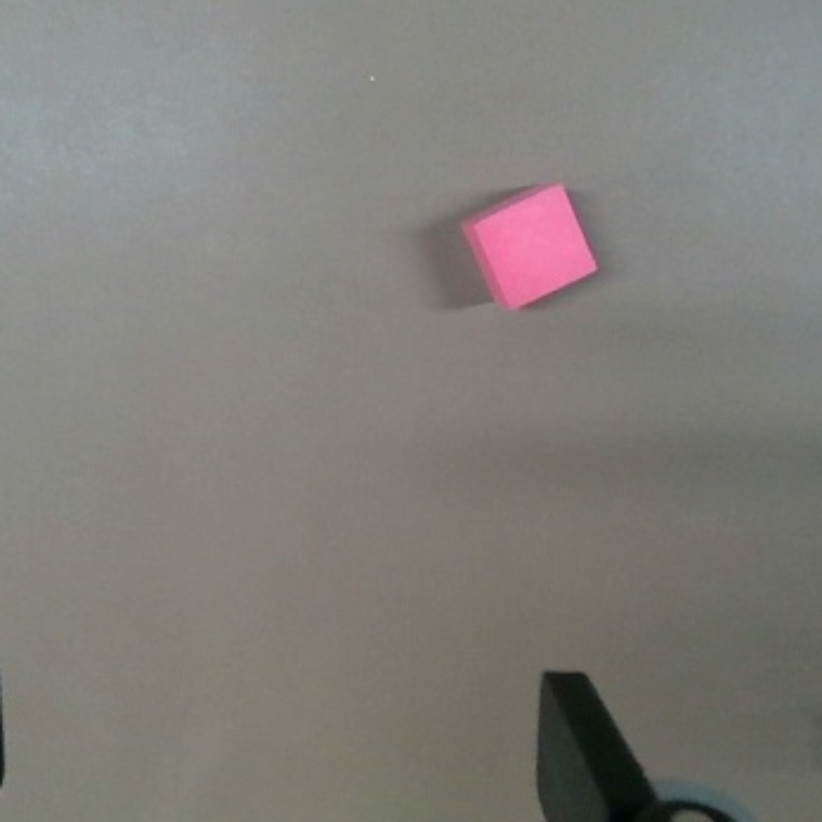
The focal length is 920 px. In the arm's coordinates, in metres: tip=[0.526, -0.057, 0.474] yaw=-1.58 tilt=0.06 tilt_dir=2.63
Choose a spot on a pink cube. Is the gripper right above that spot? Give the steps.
Pink cube: pixel (530, 244)
Spot straight below the gripper: (335, 366)
Offset right in the image ≈ 0.123 m
Offset up in the image ≈ 0.082 m
Image right, in the arm's axes = (cos(yaw), sin(yaw)) = (cos(-1.58), sin(-1.58)) = (-0.009, -1.000)
Image up, in the arm's axes = (-sin(yaw), cos(yaw)) = (1.000, -0.009)
Move = offset right × image right + offset up × image up = 0.123 × (-0.009, -1.000) + 0.082 × (1.000, -0.009) = (0.081, -0.124) m
New position = tip + move = (0.526, -0.057) + (0.081, -0.124) = (0.607, -0.181) m
Distance to move = √(0.081² + (-0.124)²) = 0.148 m
Lined up (within 0.02 m)? 0.148 ≥ 0.02, so no
